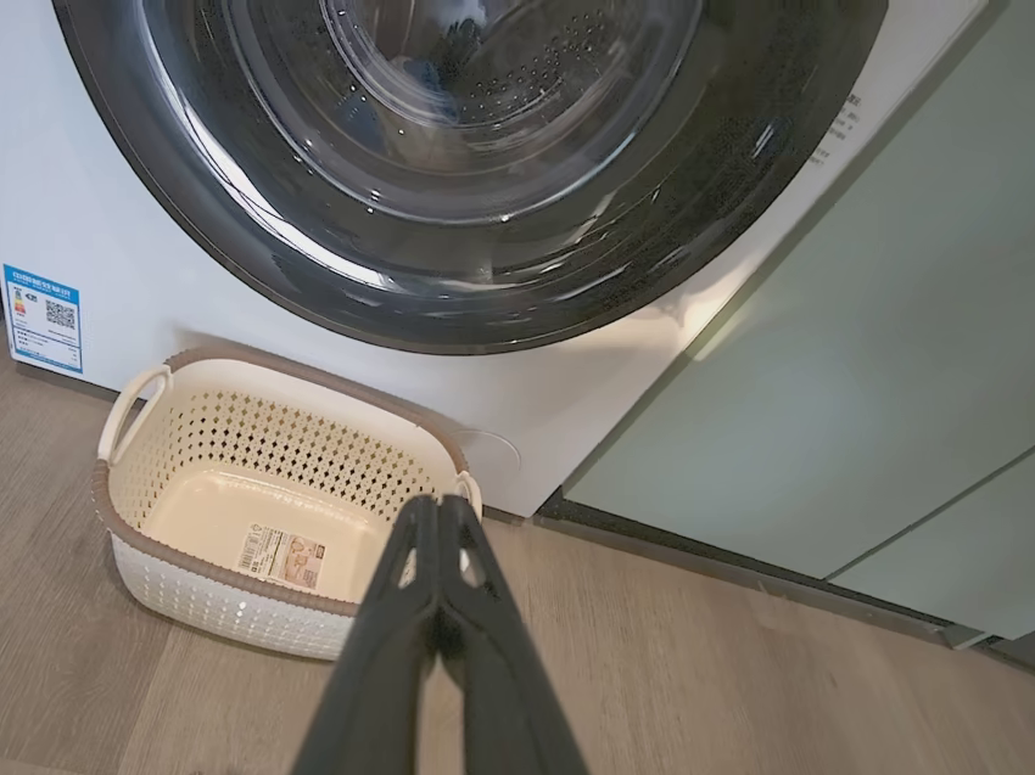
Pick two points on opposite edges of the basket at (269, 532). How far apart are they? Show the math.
Real span ≈ 24.8 cm
Edges: (232, 638), (325, 374)
Span in pixels = √((325 − 232)² + (638 − 374)²) = 280 px
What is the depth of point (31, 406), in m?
0.612
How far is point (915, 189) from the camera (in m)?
0.409
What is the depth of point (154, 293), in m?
0.528
